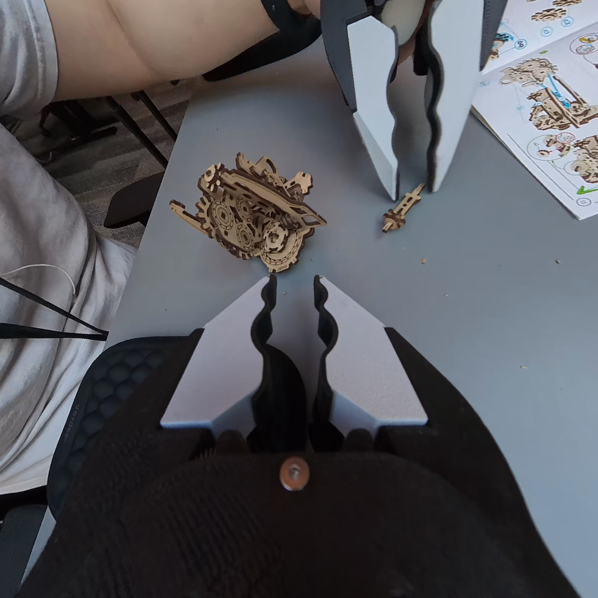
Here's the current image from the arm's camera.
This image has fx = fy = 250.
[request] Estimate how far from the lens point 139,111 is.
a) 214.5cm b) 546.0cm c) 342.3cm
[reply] a
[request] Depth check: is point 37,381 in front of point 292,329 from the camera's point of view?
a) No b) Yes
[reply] a
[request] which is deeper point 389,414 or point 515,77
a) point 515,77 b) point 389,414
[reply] a
